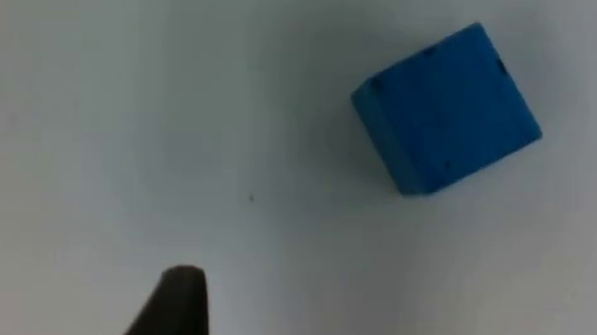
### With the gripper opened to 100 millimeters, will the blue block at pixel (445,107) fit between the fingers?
yes

